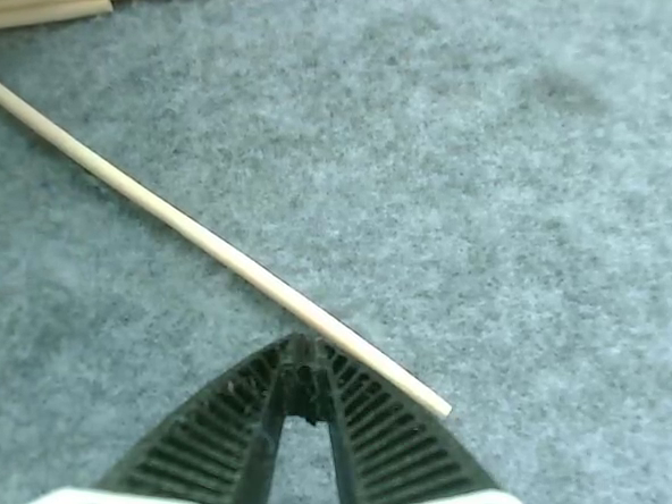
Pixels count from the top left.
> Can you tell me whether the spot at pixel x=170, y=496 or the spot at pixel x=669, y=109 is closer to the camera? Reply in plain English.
The spot at pixel x=170, y=496 sits closer.
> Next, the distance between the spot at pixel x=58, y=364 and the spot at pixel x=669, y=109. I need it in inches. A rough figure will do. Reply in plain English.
About 8 inches, straight-line.
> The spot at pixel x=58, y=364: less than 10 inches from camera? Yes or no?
Yes
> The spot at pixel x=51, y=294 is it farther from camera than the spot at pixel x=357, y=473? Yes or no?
Yes
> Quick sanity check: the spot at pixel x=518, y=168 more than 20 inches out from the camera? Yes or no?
No
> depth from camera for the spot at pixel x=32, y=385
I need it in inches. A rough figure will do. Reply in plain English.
Roughly 6 inches.
